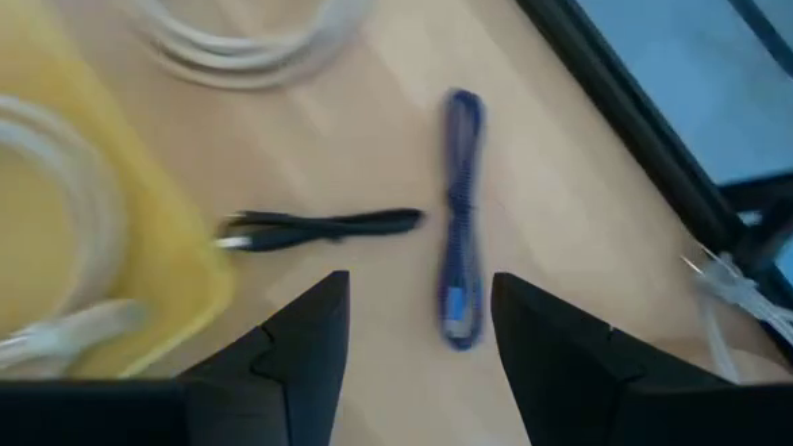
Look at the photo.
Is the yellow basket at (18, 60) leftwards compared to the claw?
Yes
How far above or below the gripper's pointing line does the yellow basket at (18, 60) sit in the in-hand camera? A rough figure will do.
You need 5 centimeters up.
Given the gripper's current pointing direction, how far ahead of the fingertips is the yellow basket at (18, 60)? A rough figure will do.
Estimated 16 centimeters.
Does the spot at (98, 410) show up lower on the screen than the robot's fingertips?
Yes.
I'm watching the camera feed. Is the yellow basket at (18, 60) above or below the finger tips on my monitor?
The yellow basket at (18, 60) appears above the finger tips in the photo.
